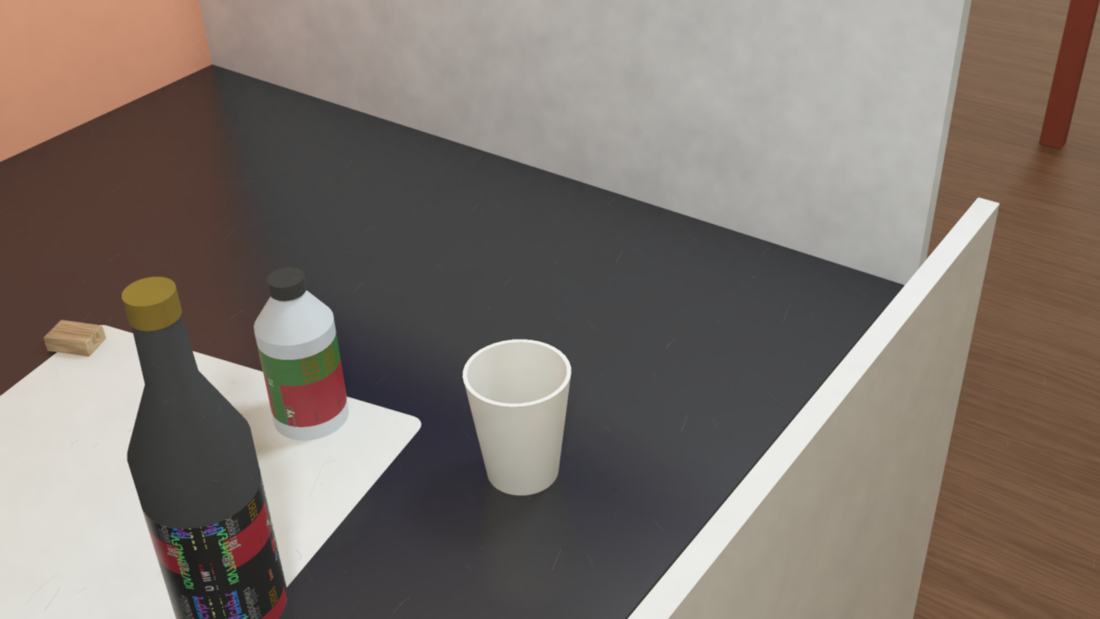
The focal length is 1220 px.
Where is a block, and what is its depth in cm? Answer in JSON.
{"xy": [75, 338], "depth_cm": 114.5}
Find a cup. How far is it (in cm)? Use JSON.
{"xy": [518, 428], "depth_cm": 92.6}
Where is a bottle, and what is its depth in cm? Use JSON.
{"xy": [198, 475], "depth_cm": 73.0}
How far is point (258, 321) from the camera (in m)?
0.999
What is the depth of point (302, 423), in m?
1.030
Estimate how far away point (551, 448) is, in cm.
95.7
